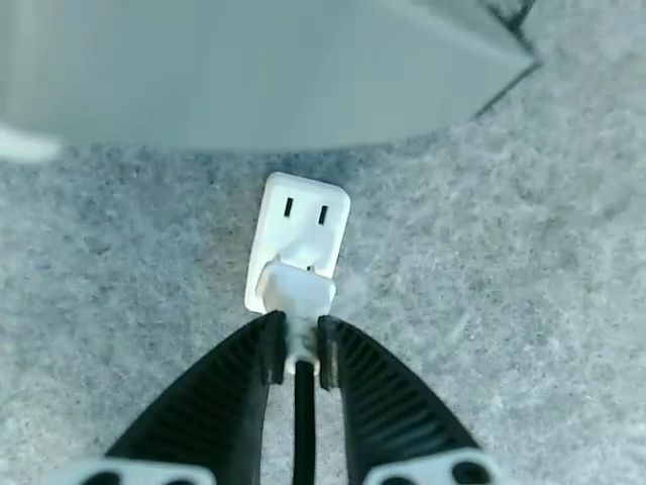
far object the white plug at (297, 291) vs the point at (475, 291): point at (475, 291)
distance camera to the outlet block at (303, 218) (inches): 6.3
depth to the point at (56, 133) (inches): 5.8
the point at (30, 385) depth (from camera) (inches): 6.5
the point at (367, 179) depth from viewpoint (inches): 6.6
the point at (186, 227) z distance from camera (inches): 6.3
